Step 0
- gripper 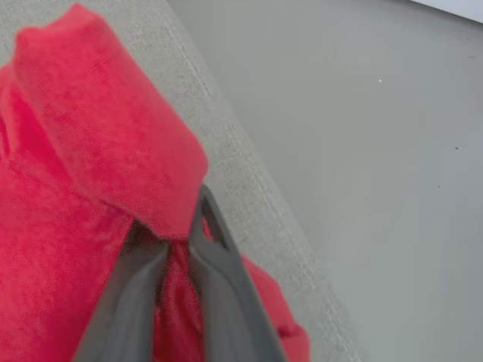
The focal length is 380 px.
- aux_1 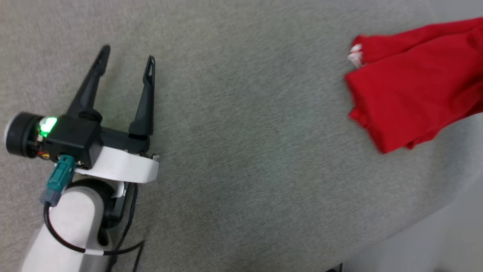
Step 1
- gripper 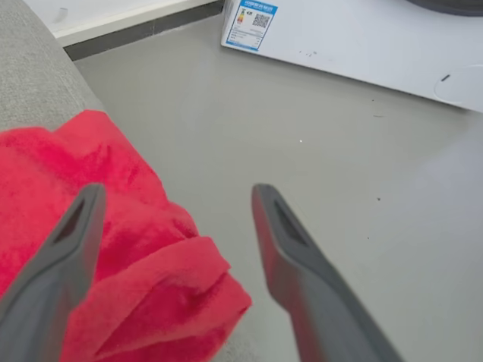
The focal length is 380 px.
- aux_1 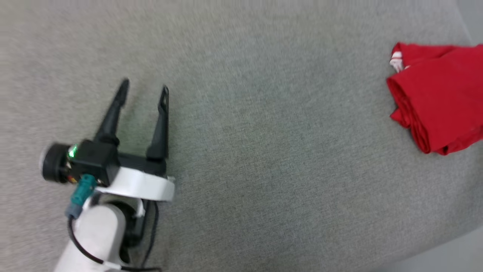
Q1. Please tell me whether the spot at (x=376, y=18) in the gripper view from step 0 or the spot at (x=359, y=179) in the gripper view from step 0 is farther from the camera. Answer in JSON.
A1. {"estimate": "spot at (x=376, y=18) in the gripper view from step 0"}

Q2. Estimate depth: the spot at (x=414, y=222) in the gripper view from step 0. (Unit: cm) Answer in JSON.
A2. {"estimate_cm": 57.8}

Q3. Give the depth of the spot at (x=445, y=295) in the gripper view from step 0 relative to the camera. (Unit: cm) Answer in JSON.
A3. {"estimate_cm": 55.1}

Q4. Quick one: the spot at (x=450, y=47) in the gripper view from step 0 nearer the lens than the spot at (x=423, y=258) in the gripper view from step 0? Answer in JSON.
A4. {"estimate": false}

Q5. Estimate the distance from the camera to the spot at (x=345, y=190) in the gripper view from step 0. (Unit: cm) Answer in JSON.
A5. {"estimate_cm": 57.1}

